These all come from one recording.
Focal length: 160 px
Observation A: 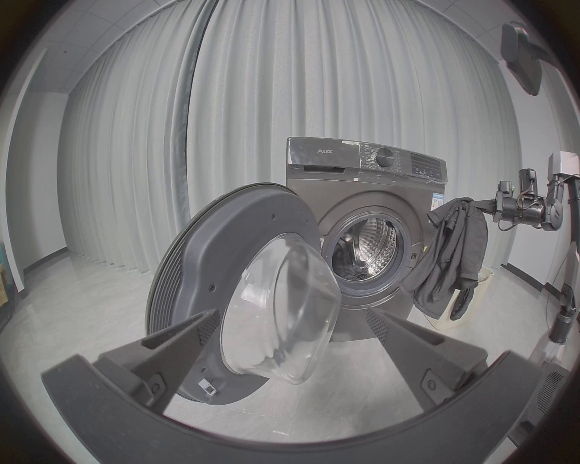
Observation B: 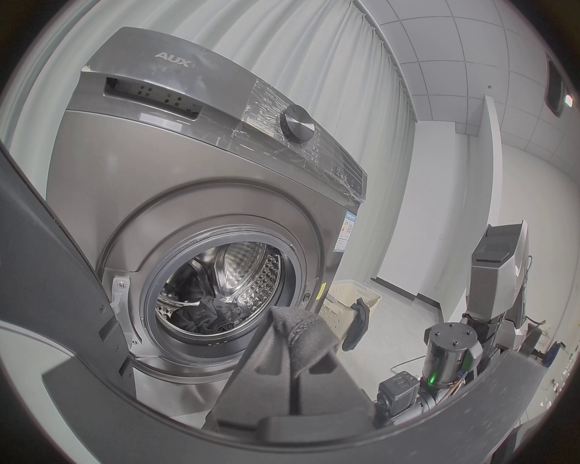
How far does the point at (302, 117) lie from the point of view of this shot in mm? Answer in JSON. {"answer_mm": 203}
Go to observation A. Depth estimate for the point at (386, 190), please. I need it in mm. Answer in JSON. {"answer_mm": 434}
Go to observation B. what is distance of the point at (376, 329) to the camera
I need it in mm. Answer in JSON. {"answer_mm": 1021}
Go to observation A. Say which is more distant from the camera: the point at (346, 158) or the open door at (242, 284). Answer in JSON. {"answer": "point at (346, 158)"}
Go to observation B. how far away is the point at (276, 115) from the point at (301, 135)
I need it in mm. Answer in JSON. {"answer_mm": 46}
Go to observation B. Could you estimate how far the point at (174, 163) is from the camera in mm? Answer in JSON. {"answer_mm": 137}
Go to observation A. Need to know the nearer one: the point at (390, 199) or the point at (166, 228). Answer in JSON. {"answer": "point at (390, 199)"}
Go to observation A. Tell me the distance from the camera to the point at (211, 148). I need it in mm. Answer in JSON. {"answer_mm": 805}
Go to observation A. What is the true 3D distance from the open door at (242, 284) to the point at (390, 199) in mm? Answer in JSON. {"answer_mm": 498}
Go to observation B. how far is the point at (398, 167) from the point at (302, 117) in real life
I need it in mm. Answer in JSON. {"answer_mm": 2044}
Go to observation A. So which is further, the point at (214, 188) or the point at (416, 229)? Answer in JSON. {"answer": "point at (214, 188)"}
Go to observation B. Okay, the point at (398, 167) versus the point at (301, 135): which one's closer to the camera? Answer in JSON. {"answer": "point at (301, 135)"}
